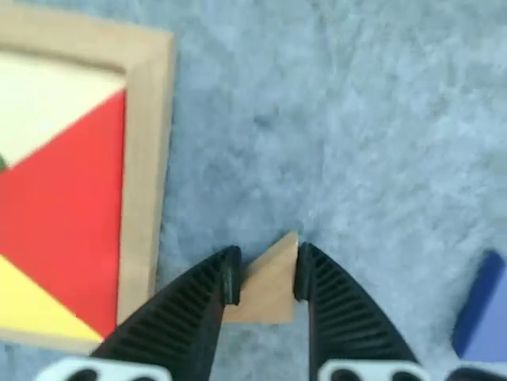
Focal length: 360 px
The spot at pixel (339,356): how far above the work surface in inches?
It's 1.6 in up.
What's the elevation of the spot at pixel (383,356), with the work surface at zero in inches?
Its height is 1.6 in.
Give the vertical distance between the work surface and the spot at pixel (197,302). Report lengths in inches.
It's 1.0 in up.
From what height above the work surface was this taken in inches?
It's 3.7 in up.
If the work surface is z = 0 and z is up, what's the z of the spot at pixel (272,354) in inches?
It's 0.0 in up.
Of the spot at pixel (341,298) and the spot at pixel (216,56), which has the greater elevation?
It's the spot at pixel (341,298).
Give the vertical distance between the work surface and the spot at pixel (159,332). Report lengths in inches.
It's 1.4 in up.
